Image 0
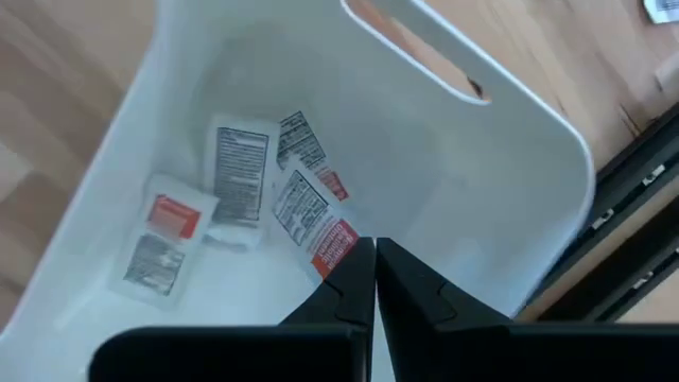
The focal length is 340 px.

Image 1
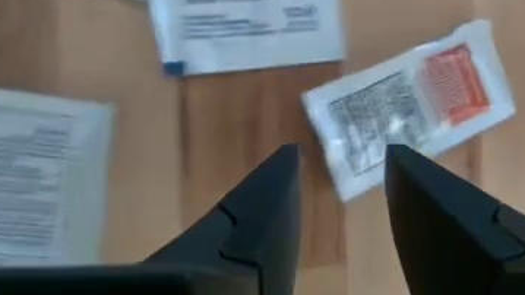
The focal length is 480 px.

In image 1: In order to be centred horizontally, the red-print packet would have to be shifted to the left.
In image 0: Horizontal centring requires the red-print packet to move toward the right.
